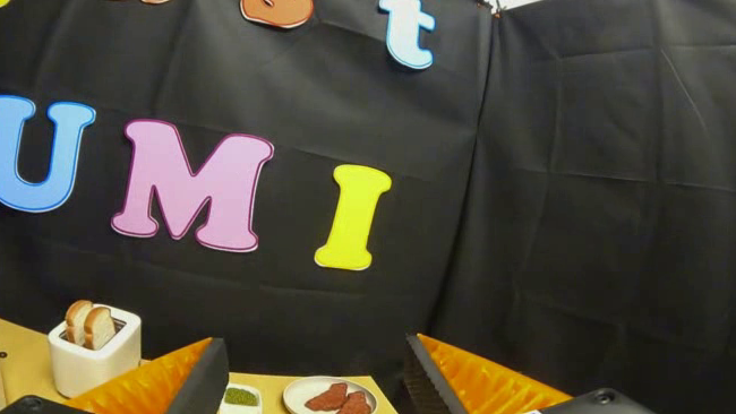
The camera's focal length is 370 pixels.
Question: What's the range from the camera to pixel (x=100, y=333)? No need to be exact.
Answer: 18 inches

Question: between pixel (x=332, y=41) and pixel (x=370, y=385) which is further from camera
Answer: pixel (x=332, y=41)

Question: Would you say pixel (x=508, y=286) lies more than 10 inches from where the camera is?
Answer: yes

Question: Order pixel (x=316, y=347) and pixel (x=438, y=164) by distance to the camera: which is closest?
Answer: pixel (x=316, y=347)

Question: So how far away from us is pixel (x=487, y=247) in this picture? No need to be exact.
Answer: 40 inches

